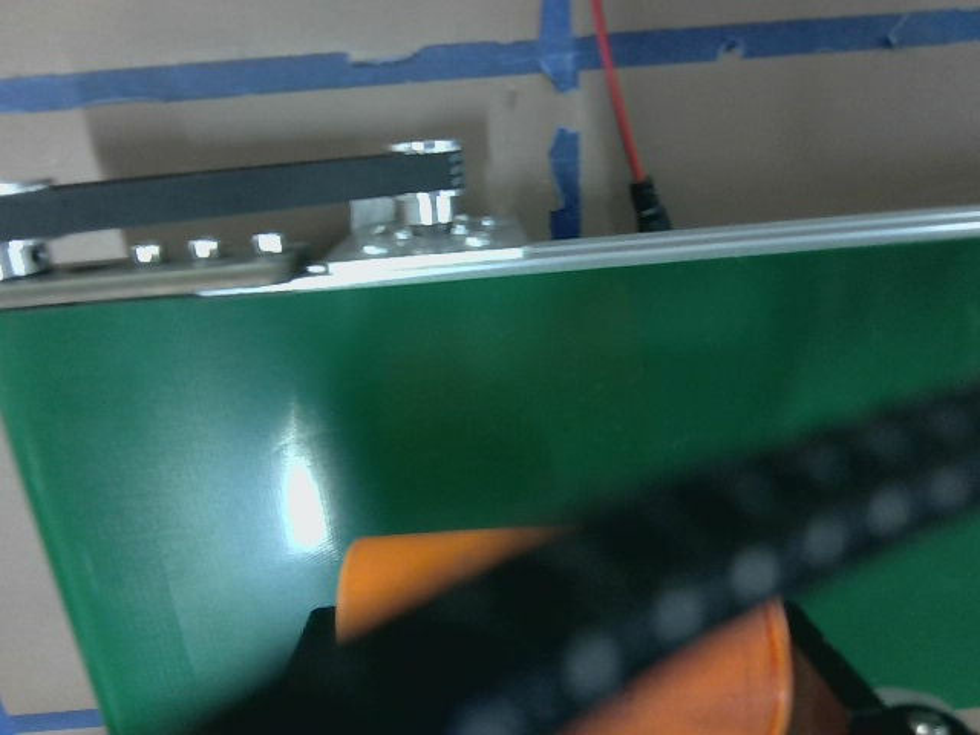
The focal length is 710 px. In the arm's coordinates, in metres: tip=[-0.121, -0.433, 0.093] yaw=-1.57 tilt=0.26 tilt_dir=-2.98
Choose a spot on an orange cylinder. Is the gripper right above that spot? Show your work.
Orange cylinder: at (726, 685)
Going straight down, the gripper lands at: (548, 624)
Offset right in the image ≈ 0.032 m
Offset up in the image ≈ 0.004 m
Image right, in the arm's axes = (cos(yaw), sin(yaw)) = (cos(-1.57), sin(-1.57)) = (0.001, -1.000)
Image up, in the arm's axes = (-sin(yaw), cos(yaw)) = (1.000, 0.001)
Move = offset right * image right + offset up * image up = 0.032 * (0.001, -1.000) + 0.004 * (1.000, 0.001) = (0.004, -0.032) m
Goal = tip + move = (-0.121, -0.433) + (0.004, -0.032) = (-0.117, -0.465) m
Length of the move = sqrt(0.004^2 + (-0.032)^2) = 0.032 m
Lined up (within 0.02 m)? 0.032 >= 0.02, so no
